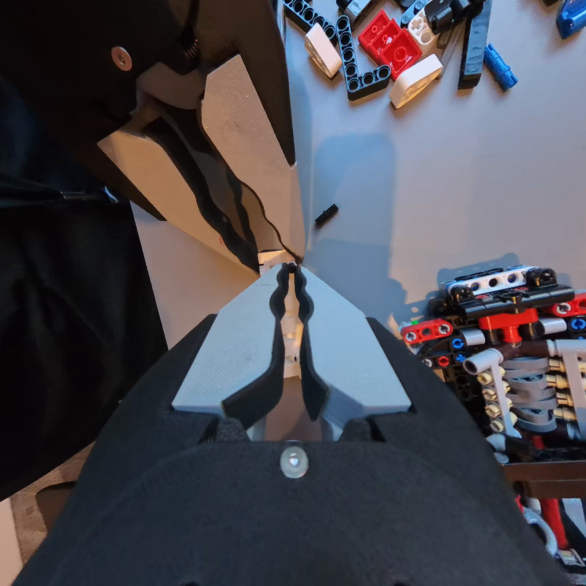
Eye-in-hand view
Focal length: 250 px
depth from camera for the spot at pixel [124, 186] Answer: Maybe 11.5 cm.
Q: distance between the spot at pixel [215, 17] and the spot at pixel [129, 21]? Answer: Approximately 2.5 cm.
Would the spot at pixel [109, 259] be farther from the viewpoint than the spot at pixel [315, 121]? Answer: Yep.
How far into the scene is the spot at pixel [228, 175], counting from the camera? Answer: I'd say 17.2 cm.
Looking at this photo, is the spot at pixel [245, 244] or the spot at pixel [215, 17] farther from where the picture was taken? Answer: The spot at pixel [245, 244] is the farther one.
